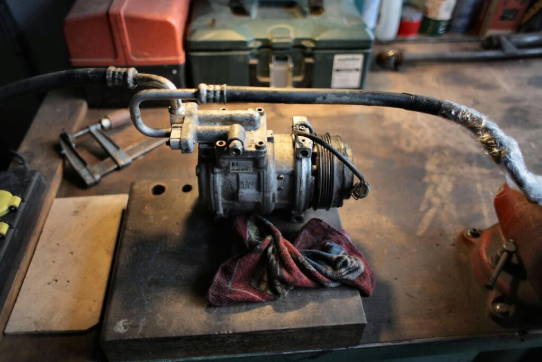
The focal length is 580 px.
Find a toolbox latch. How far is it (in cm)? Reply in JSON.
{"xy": [281, 62], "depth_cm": 108.6}
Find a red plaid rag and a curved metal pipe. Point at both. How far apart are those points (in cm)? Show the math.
Red plaid rag: pixel (288, 262), depth ≈ 69.8 cm
Curved metal pipe: pixel (155, 97), depth ≈ 67.7 cm
Difference across the image ≈ 25.0 cm
Depth difference = 69.8 - 67.7 = 2.1 cm
Total distance = sqrt(difference across the image^2 + depth difference^2) = sqrt(25.0^2 + 2.1^2) = 25.1 cm
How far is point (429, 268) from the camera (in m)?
0.81
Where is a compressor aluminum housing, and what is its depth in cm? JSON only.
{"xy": [261, 163], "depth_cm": 69.4}
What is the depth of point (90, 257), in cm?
78.6
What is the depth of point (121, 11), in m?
0.98
